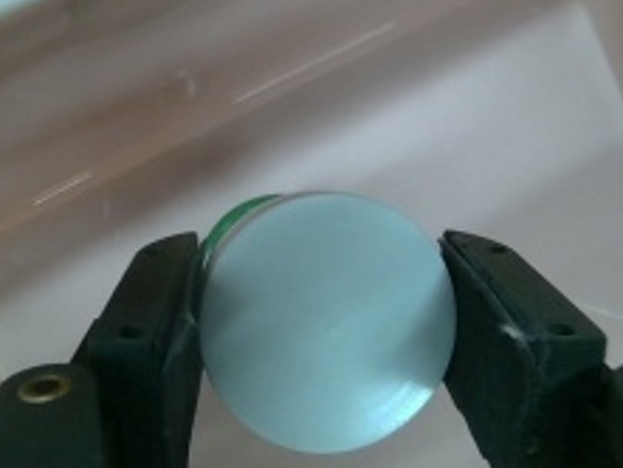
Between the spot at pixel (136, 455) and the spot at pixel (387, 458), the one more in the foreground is the spot at pixel (136, 455).
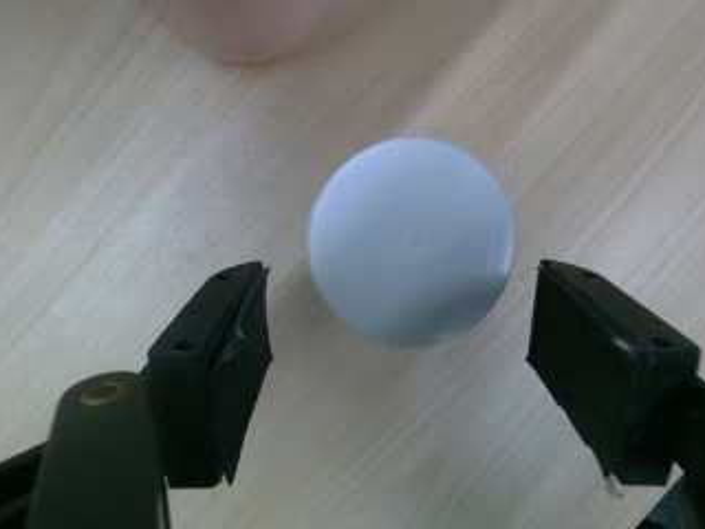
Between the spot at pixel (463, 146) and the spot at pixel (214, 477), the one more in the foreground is the spot at pixel (214, 477).
